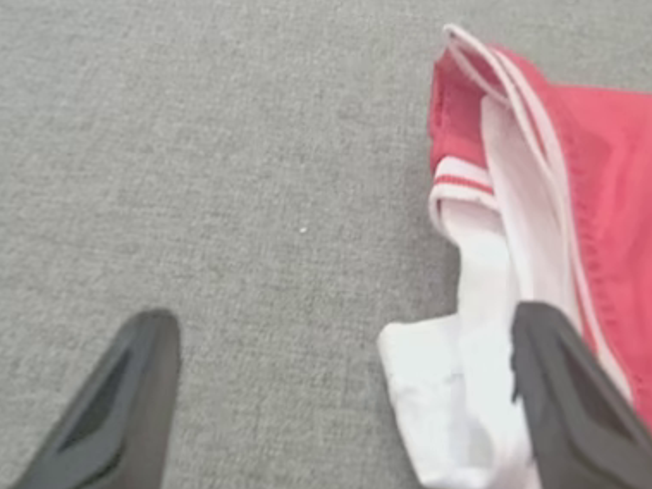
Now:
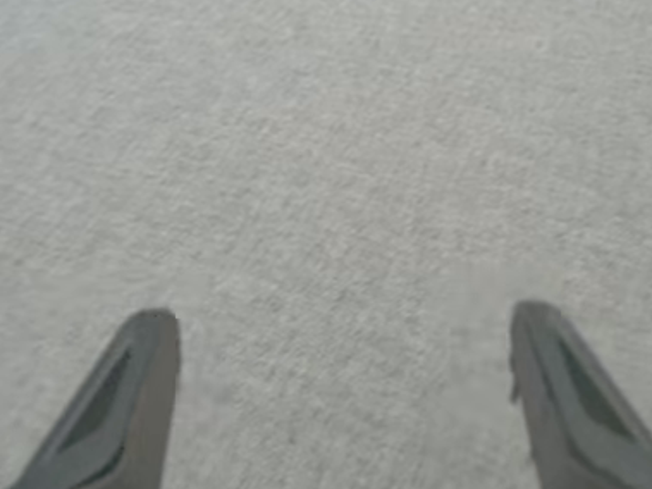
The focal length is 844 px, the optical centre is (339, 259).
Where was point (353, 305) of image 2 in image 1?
out of view
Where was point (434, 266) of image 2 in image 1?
out of view
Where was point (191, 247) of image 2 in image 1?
out of view
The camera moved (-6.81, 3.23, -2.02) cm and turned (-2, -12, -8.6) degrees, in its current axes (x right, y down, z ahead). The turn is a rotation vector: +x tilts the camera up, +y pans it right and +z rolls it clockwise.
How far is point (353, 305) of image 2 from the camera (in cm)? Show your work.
In image 1: out of view, so can't triangulate
Depth by eye ≈ 18.2 cm
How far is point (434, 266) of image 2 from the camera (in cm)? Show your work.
In image 1: out of view, so can't triangulate
Depth by eye ≈ 18.9 cm
